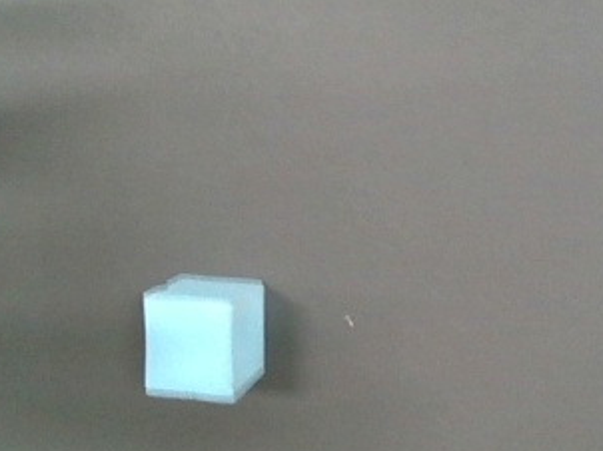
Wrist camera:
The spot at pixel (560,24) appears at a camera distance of 18 inches.
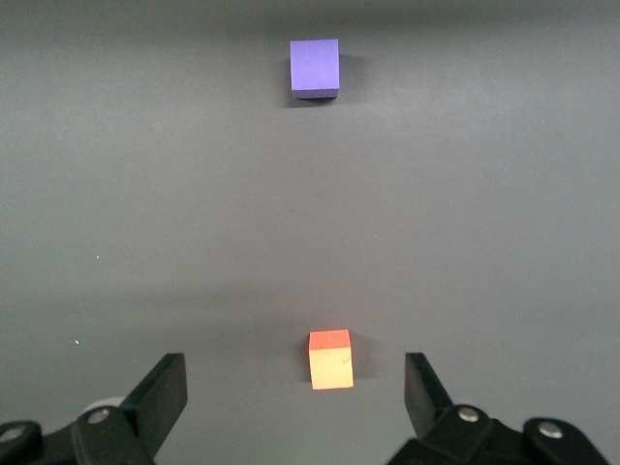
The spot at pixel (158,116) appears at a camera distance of 21 inches.
